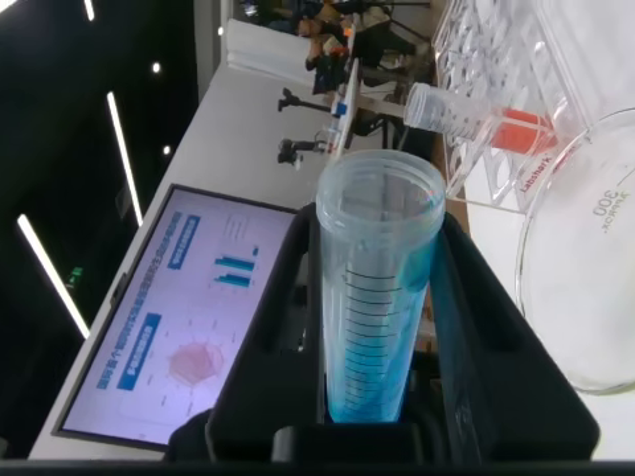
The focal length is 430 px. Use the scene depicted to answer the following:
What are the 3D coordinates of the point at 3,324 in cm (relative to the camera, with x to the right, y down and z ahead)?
(-262.3, 72.5, 367.0)

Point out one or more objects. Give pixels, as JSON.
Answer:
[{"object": "tube", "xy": [377, 304]}]

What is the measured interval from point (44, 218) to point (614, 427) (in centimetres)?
456.0

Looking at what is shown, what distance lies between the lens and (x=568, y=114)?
1.020 ft

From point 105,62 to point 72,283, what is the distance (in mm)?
2245

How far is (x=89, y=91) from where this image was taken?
13.949ft

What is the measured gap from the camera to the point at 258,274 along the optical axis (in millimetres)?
3082

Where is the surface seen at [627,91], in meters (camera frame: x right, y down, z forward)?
(0.193, -0.091, 0.254)

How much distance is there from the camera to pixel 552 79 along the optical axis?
340 millimetres

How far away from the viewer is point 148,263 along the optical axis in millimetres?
3088

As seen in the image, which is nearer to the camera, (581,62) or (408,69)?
(581,62)

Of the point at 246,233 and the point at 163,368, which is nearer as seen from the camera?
the point at 163,368

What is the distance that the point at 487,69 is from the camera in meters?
0.45

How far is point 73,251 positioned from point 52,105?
1.39m

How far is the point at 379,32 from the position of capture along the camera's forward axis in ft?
10.30

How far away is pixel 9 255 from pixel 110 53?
2237 millimetres

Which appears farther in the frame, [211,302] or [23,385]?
[23,385]

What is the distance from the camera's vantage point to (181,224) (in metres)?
3.29
